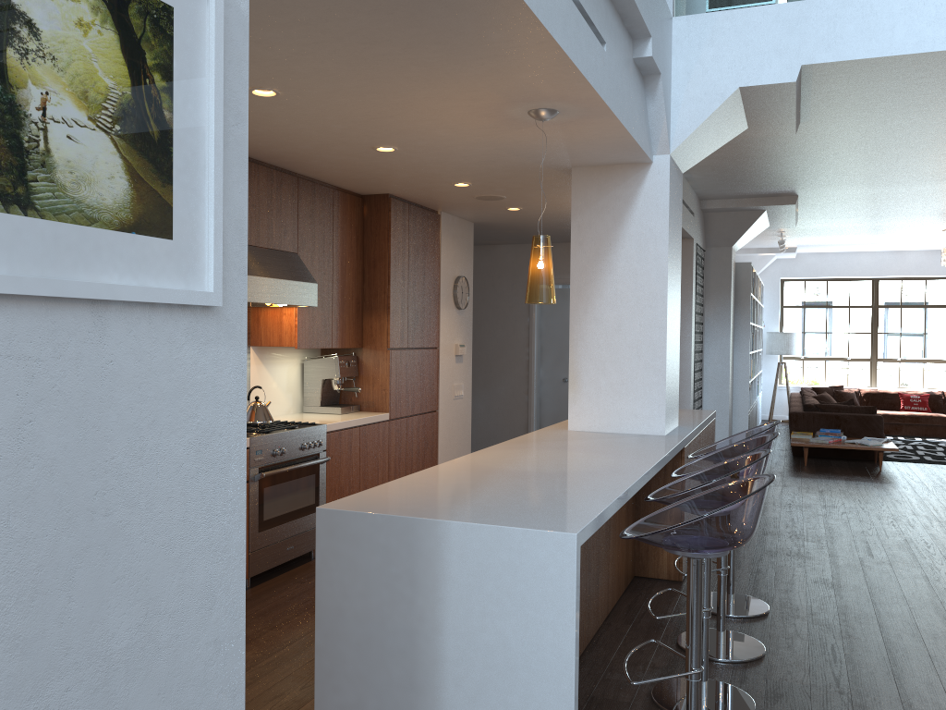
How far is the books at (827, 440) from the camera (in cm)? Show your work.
Edge pixels: (810, 440), (844, 440)
Physical span ≈ 39.1 cm
Apparent span = 844 - 810 = 34 px
Focal length ≈ 820 px
Depth = focal length × physical span / apparent span = 820 × 39.1 / 34 = 943.0 cm
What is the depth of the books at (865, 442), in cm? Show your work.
Edge pixels: (845, 440), (884, 443)
Physical span ≈ 44.5 cm
Apparent span = √((884 - 845)² + (443 - 440)²) = 39 px
Depth = focal length × physical span / apparent span = 820 × 44.5 / 39 = 935.6 cm
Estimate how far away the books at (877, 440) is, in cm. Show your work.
Edge pixels: (860, 439), (890, 440)
Physical span ≈ 35.1 cm
Apparent span = √((890 - 860)² + (440 - 439)²) = 30 px
Depth = focal length × physical span / apparent span = 820 × 35.1 / 30 = 959.4 cm
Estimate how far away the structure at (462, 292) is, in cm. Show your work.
Edge pixels: (461, 275), (461, 309)
Physical span ≈ 30.8 cm
Apparent span = 309 - 275 = 34 px
Depth = focal length × physical span / apparent span = 820 × 30.8 / 34 = 742.8 cm
